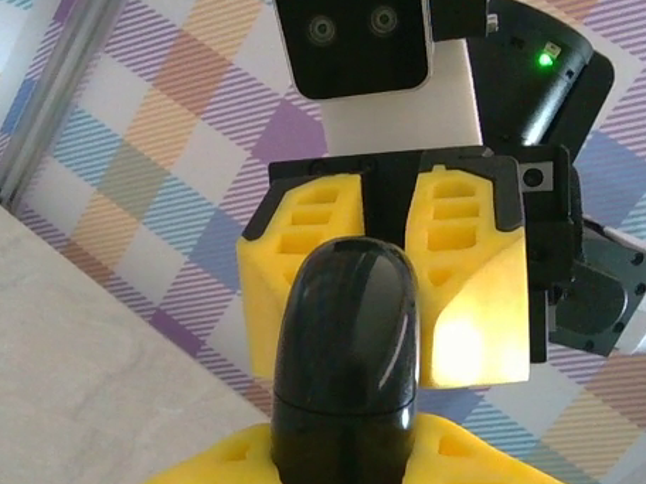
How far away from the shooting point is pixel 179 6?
76.7cm

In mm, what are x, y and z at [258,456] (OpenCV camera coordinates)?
(-9, 29, 76)

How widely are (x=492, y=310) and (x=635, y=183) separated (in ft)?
2.085

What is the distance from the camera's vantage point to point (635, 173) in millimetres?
641

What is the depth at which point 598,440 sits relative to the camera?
68.2cm

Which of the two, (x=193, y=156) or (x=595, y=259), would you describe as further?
(x=193, y=156)

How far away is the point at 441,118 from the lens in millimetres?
177

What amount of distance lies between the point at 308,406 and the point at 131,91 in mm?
812

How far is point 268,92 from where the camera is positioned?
749 millimetres

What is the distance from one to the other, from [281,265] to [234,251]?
67.5 cm

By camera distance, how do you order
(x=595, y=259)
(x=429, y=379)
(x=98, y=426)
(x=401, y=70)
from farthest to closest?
(x=98, y=426), (x=595, y=259), (x=401, y=70), (x=429, y=379)

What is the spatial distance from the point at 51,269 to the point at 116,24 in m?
0.355

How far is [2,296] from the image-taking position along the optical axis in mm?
619

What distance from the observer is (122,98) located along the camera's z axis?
804 mm

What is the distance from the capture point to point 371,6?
0.152 m

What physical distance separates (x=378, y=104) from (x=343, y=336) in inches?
4.71

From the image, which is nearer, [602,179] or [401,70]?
[401,70]

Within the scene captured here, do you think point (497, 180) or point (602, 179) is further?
point (602, 179)

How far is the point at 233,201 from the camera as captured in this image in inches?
30.61

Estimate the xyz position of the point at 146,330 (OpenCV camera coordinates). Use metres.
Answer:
(-0.228, 0.115, 0.724)

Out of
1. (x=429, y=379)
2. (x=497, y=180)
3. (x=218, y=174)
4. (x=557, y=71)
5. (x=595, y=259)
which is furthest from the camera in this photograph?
(x=218, y=174)

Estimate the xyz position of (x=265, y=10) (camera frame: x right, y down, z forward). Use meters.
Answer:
(-0.075, -0.305, 0.738)

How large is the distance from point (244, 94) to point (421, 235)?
67.9cm
